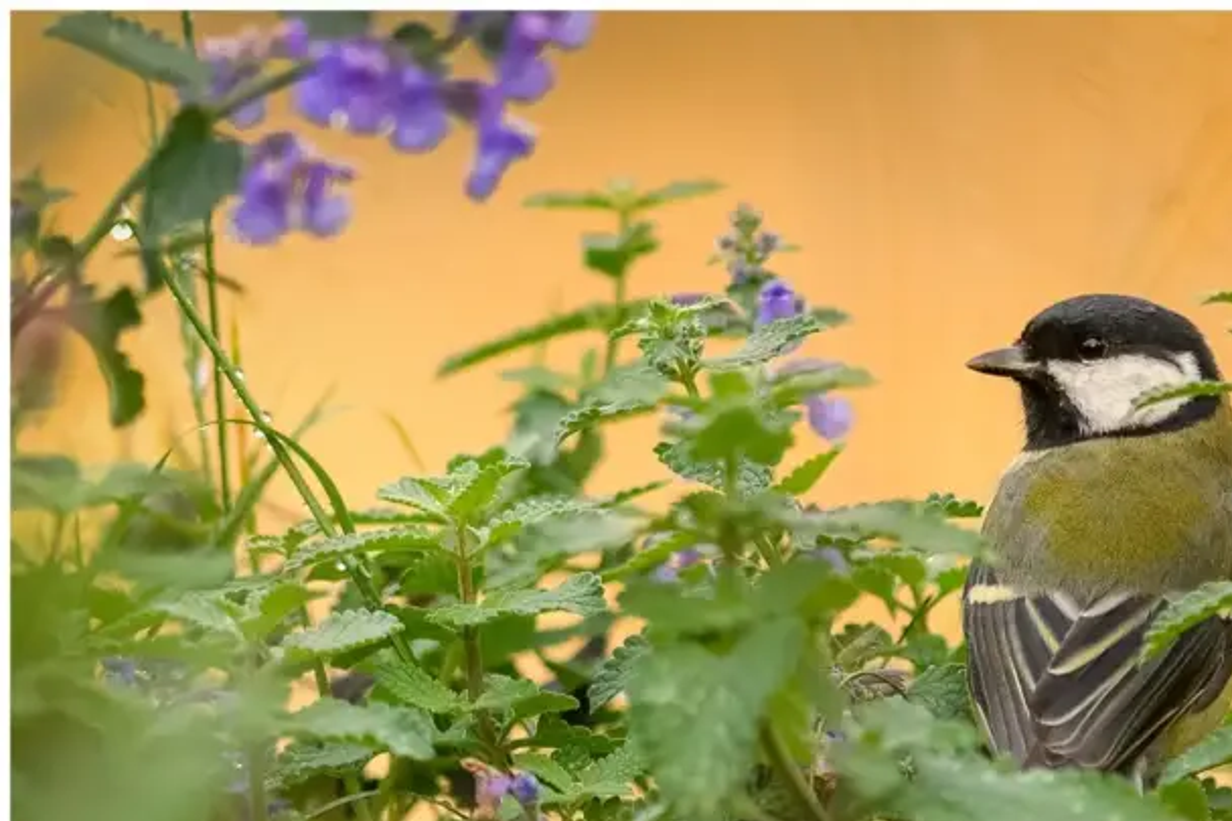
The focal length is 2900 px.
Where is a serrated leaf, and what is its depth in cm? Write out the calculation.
Location: (542, 333)
Endpoints: (438, 367), (647, 303)
Size in the image = sqrt((647 - 438)**2 + (367 - 303)**2) = 219 px
Actual size ~ 3.9 cm
Depth = focal length * actual size / size in the image = 2900 * 3.9 / 219 = 51.6 cm
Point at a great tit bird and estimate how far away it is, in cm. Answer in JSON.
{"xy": [1101, 586], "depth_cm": 51.1}
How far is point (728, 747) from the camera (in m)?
0.337
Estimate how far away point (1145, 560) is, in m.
0.518
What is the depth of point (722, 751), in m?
0.337
